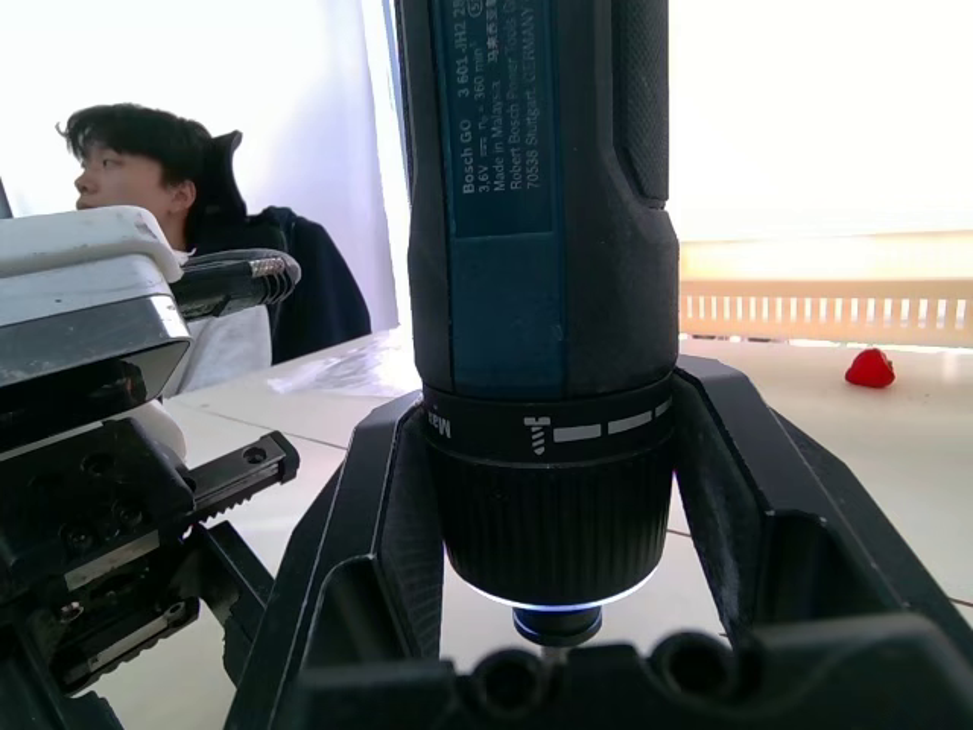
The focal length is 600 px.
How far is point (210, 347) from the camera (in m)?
0.838
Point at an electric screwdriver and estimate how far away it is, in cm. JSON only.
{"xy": [545, 250], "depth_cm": 7.0}
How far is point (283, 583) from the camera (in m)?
0.061
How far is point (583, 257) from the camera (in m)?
0.070
